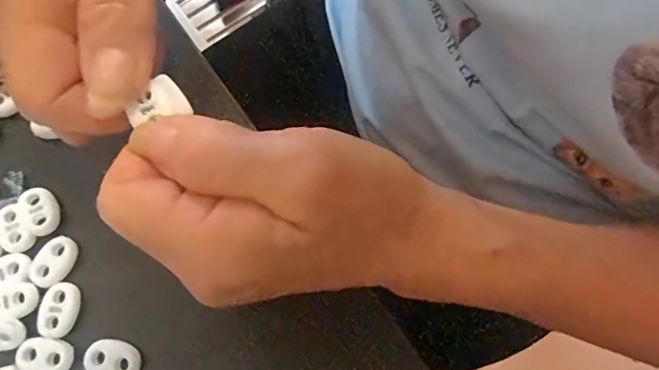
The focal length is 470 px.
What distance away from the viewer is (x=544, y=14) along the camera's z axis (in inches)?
7.78

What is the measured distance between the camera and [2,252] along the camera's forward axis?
0.667 feet

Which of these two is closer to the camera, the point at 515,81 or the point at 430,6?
the point at 515,81

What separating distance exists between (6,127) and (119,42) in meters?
0.124

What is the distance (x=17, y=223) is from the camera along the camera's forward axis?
0.205m

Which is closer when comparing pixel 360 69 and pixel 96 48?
pixel 96 48

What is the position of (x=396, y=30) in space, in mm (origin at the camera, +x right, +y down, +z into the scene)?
(41, -95, 286)

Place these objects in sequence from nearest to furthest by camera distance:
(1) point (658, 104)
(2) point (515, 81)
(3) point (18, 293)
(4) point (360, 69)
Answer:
(1) point (658, 104) < (3) point (18, 293) < (2) point (515, 81) < (4) point (360, 69)

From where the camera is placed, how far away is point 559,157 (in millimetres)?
256

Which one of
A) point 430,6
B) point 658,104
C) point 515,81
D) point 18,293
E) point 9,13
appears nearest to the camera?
point 9,13

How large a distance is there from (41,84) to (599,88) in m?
0.202

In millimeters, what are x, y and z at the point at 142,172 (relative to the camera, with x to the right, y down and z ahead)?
(-59, -4, 146)

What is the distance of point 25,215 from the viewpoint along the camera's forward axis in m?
0.205

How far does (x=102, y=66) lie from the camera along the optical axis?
0.468 feet

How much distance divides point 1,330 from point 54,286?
0.080ft

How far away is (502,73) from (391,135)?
8.2cm

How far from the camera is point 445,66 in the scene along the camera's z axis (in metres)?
0.272

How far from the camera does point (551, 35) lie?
7.83 inches

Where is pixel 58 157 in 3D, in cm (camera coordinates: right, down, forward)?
(-12.9, -1.3, 22.1)

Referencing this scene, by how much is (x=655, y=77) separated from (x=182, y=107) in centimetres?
16.3

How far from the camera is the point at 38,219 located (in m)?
0.205

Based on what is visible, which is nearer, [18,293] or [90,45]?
[90,45]

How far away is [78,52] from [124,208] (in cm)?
5.1
